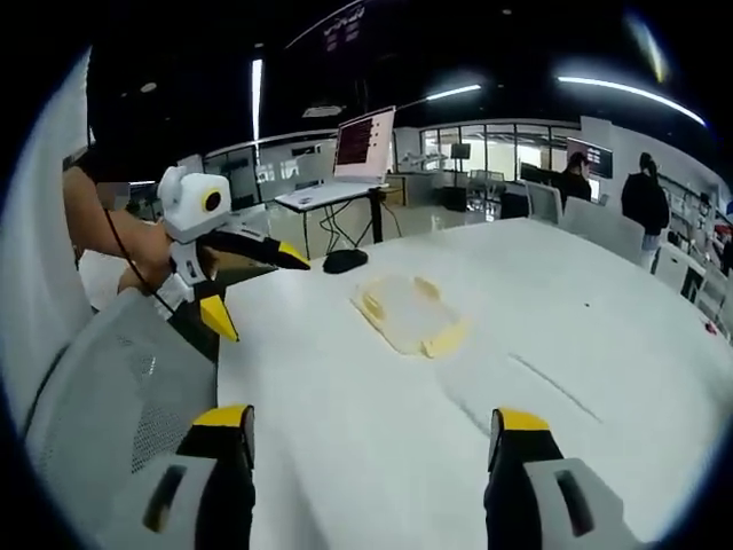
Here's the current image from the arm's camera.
Q: Which one's further back, the spot at (460, 125) or the spot at (406, 389)?
A: the spot at (460, 125)
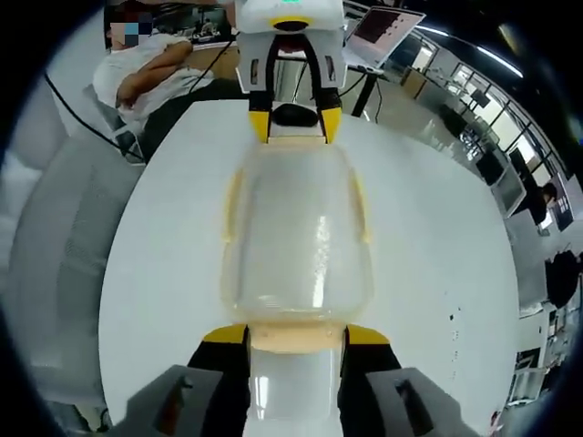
Q: Which one's further back, the spot at (385, 344) or the spot at (198, 235)?
A: the spot at (198, 235)
